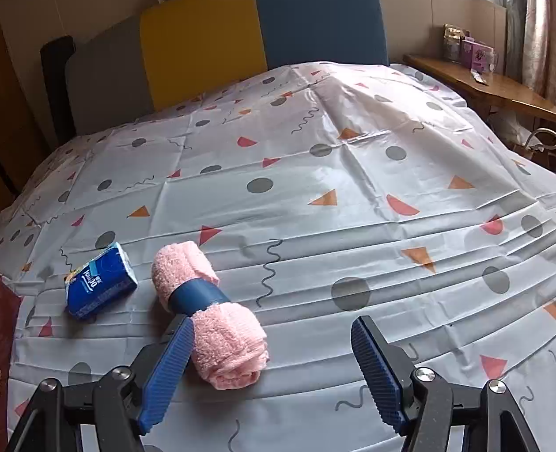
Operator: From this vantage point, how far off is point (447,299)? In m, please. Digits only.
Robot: 0.180
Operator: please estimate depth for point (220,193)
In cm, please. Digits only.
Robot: 31.4
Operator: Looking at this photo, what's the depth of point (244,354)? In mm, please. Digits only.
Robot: 144
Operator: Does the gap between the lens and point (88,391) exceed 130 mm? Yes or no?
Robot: no
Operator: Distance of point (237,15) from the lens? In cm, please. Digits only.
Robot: 61.4
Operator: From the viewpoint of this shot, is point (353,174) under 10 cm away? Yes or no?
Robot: no
